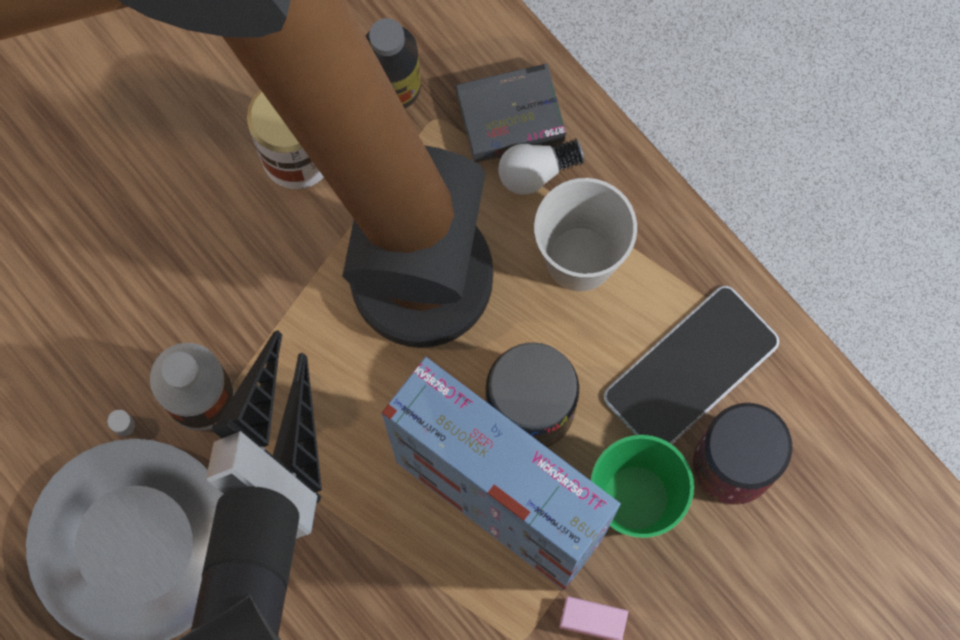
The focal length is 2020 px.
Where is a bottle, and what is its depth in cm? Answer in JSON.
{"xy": [191, 385], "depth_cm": 170.6}
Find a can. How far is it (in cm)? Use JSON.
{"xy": [742, 453], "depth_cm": 170.0}
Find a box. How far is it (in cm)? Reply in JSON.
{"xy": [510, 112], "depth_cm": 184.9}
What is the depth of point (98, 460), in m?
1.796
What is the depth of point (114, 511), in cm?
179.8
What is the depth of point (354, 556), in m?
1.793
